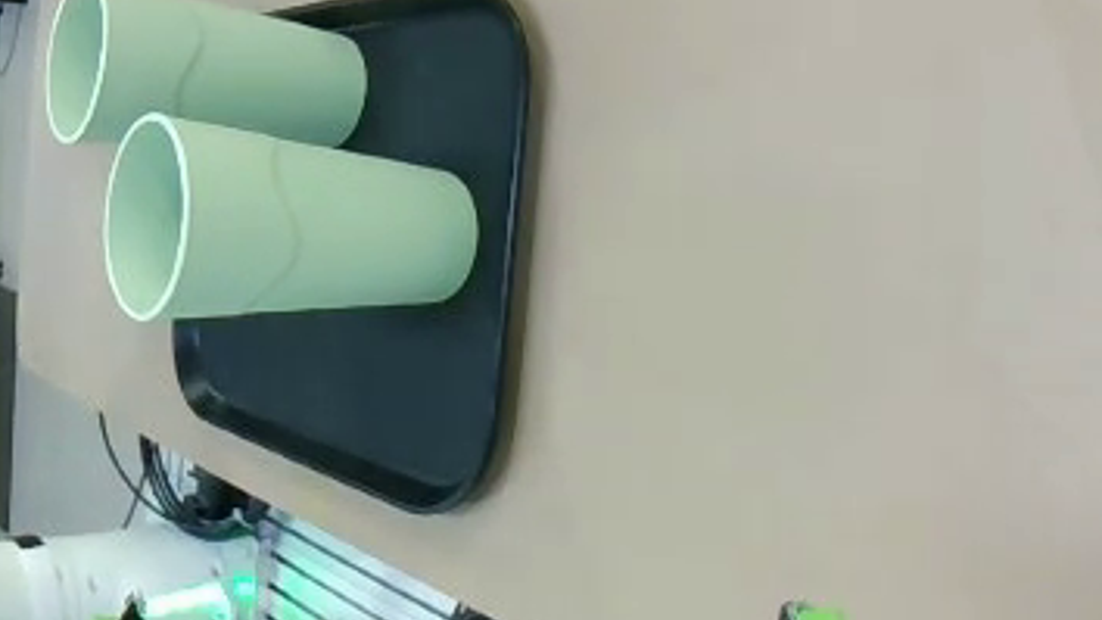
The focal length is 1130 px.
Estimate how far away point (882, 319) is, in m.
0.369
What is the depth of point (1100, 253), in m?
0.306
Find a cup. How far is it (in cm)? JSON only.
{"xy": [228, 219], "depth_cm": 44.2}
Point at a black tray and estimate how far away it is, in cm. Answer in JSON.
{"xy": [381, 397], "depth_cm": 59.9}
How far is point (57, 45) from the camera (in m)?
0.572
